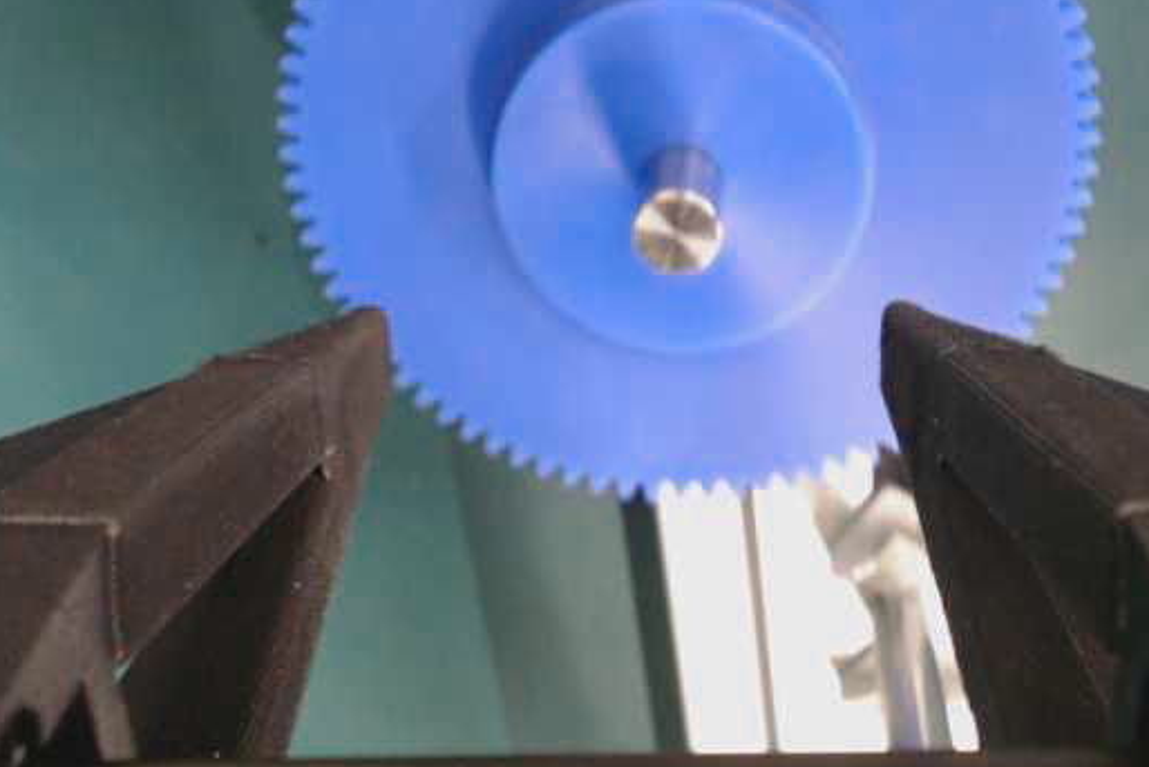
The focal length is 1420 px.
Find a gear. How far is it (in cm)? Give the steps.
Location: (689, 63)
Opposite edges: (285, 116), (1096, 116)
Span in the image = 1096 - 285 = 811 px
Real span ~ 12.4 cm
Distance from the camera = focal length * real span / span in the image = 1420 * 12.4 / 811 = 21.7 cm
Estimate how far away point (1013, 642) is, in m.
0.129
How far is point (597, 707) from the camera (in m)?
0.330
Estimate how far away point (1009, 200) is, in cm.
21.9
